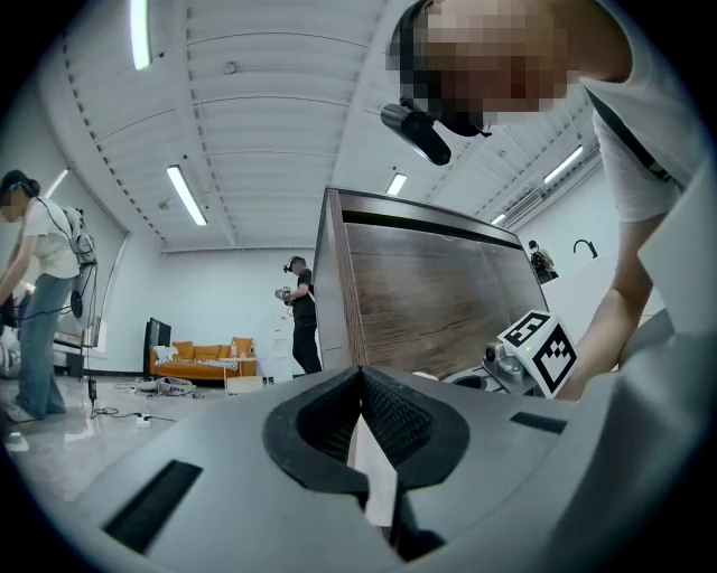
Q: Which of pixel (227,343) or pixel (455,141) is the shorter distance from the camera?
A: Pixel (455,141), by the look of it.
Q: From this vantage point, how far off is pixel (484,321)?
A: That's 30 cm.
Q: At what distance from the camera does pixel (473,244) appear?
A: That's 40 cm.
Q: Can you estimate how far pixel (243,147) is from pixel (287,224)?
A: ~177 cm
